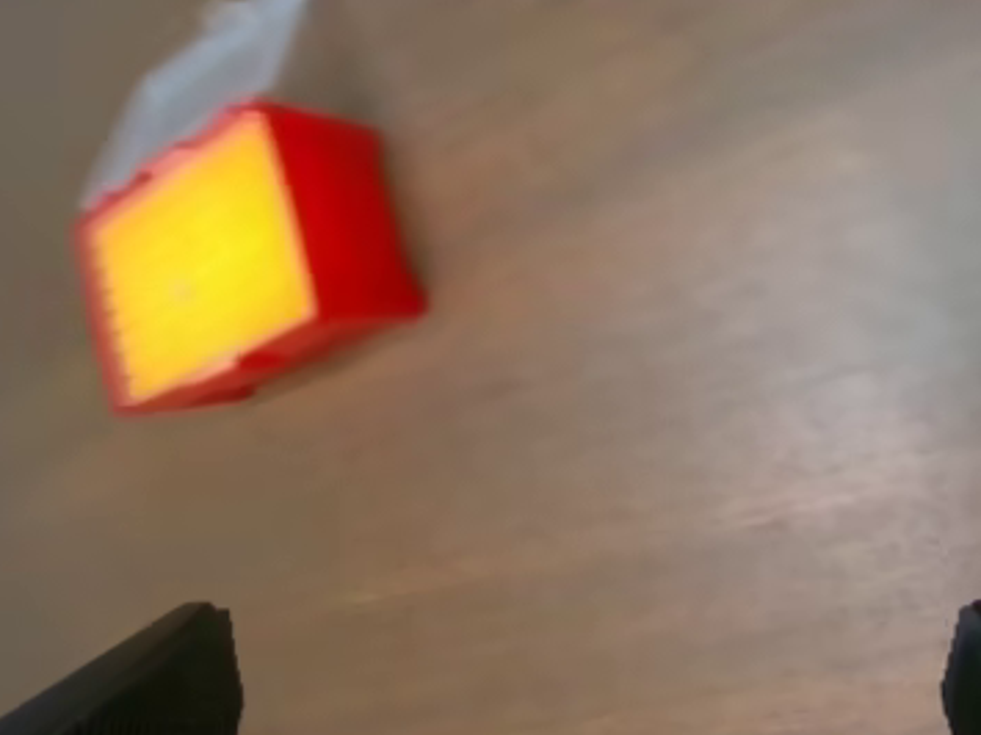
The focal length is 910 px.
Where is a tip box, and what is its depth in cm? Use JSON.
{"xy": [241, 255], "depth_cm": 32.5}
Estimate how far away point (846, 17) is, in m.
0.28
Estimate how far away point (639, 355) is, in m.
0.31
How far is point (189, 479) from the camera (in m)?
0.43
